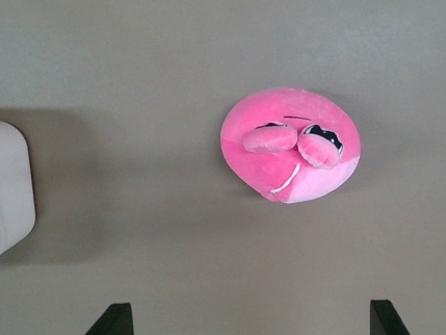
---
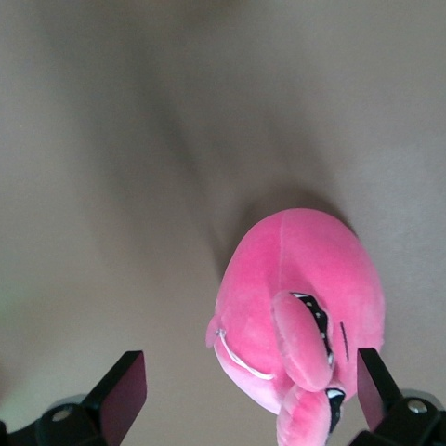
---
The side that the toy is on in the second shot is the right.
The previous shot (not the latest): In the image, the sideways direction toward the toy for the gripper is right.
